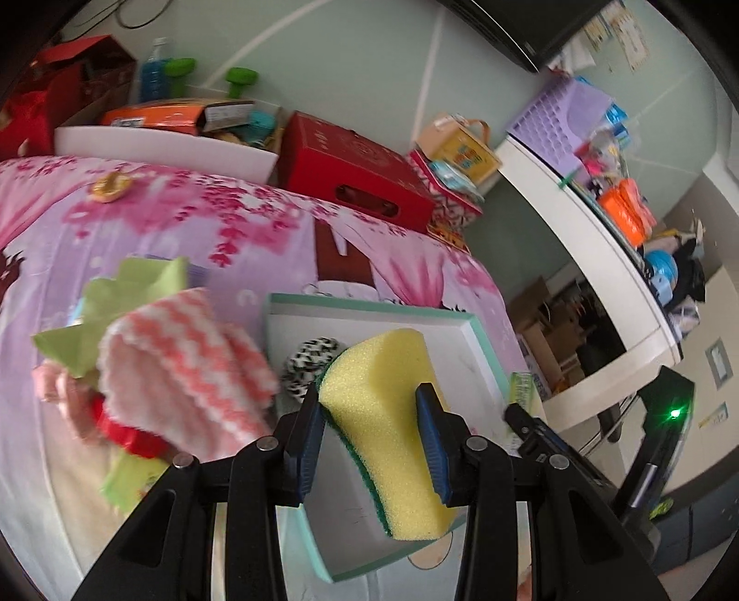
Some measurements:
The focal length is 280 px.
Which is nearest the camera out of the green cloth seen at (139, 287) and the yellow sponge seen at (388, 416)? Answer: Of the green cloth seen at (139, 287) and the yellow sponge seen at (388, 416), nearest the camera position is the yellow sponge.
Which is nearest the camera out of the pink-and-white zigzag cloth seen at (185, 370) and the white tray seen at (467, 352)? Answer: Of the pink-and-white zigzag cloth seen at (185, 370) and the white tray seen at (467, 352), nearest the camera position is the pink-and-white zigzag cloth.
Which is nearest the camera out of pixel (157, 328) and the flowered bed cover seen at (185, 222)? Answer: Of pixel (157, 328) and the flowered bed cover seen at (185, 222), nearest the camera position is pixel (157, 328).
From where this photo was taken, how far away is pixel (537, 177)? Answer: The distance between the lens and pixel (537, 177) is 58.5 cm.
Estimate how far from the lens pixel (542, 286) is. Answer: The range from the camera to pixel (542, 286) is 149.8 cm.
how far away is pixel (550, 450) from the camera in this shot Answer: From where the picture was taken, pixel (550, 450) is about 12.9 cm away.
